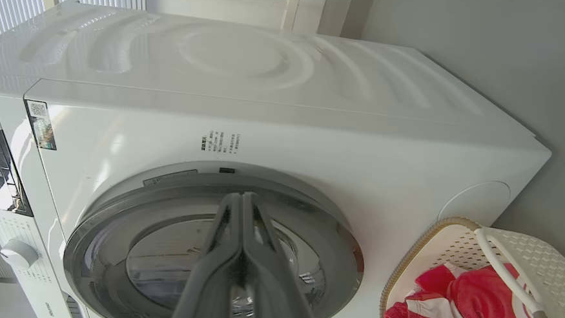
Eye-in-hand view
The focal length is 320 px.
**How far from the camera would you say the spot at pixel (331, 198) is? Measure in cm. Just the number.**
46.4

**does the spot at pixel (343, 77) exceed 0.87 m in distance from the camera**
Nope

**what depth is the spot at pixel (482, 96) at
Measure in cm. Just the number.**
57.6

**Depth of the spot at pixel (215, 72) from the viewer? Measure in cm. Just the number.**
46.4

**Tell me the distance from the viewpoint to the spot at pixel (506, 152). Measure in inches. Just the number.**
17.8

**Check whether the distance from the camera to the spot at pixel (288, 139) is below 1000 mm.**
Yep

